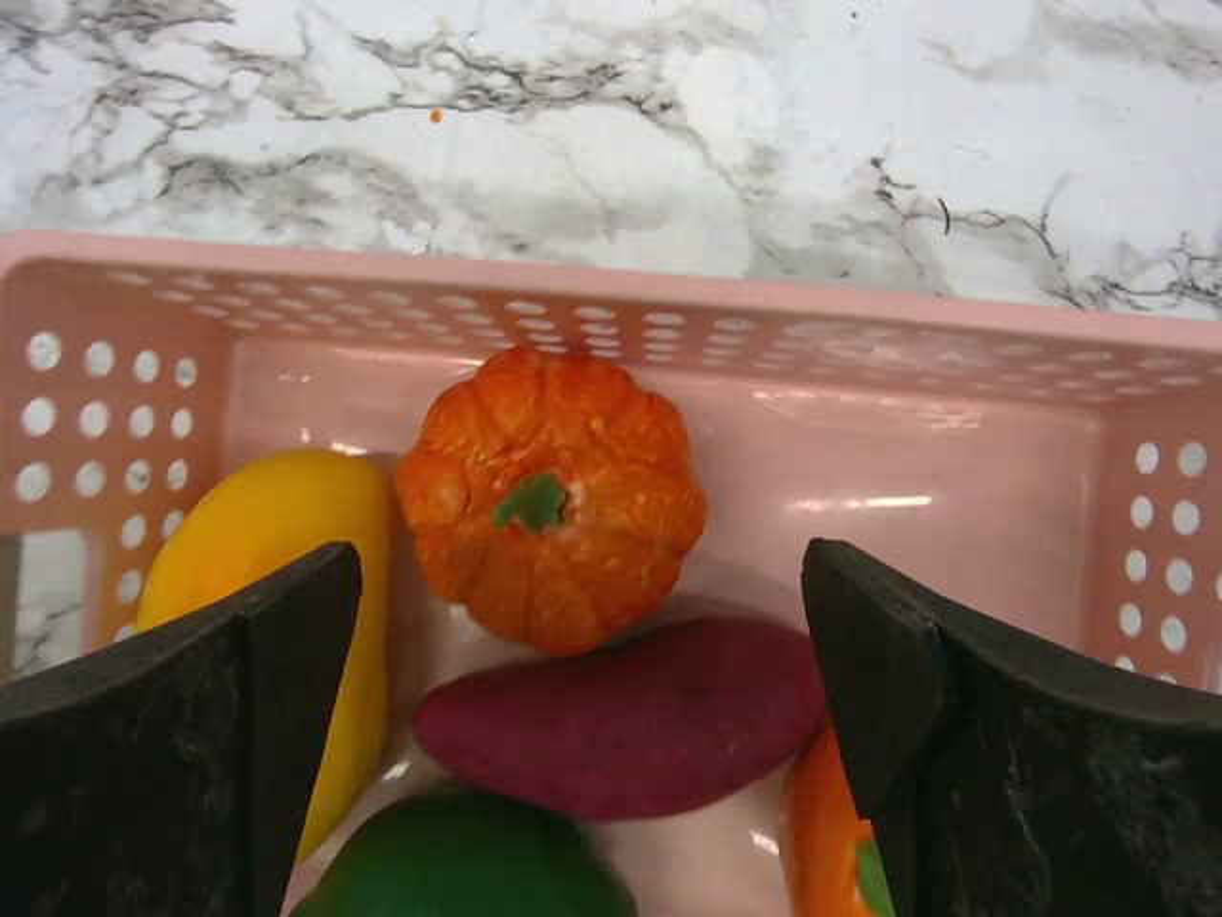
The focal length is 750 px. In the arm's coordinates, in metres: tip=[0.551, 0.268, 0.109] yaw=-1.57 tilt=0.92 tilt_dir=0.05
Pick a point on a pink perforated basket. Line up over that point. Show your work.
Pink perforated basket: at (1024, 457)
Spot straight below the gripper: (591, 544)
Offset right in the picture ≈ 0.125 m
Offset up in the picture ≈ 0.022 m
Picture right, in the arm's axes = (cos(yaw), sin(yaw)) = (cos(-1.57), sin(-1.57)) = (0.001, -1.000)
Picture up, in the arm's axes = (-sin(yaw), cos(yaw)) = (1.000, 0.001)
Move = offset right × picture right + offset up × picture up = 0.125 × (0.001, -1.000) + 0.022 × (1.000, 0.001) = (0.022, -0.125) m
Target = tip + move = (0.551, 0.268) + (0.022, -0.125) = (0.573, 0.143) m
Distance to move = √(0.022² + (-0.125)²) = 0.127 m
Lined up already (within 0.02 m)? 0.127 ≥ 0.02, so no
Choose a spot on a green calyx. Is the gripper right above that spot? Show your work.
Green calyx: at (537, 501)
Spot straight below the gripper: (591, 544)
Offset right in the picture ≈ -0.012 m
Offset up in the picture ≈ 0.010 m
Picture right, in the arm's axes = (cos(yaw), sin(yaw)) = (cos(-1.57), sin(-1.57)) = (0.001, -1.000)
Picture up, in the arm's axes = (-sin(yaw), cos(yaw)) = (1.000, 0.001)
Move = offset right × picture right + offset up × picture up = -0.012 × (0.001, -1.000) + 0.010 × (1.000, 0.001) = (0.010, 0.012) m
Target = tip + move = (0.551, 0.268) + (0.010, 0.012) = (0.561, 0.280) m
Distance to move = √(0.010² + 0.012²) = 0.016 m
Lined up (within 0.02 m)? 0.016 < 0.02, so yes
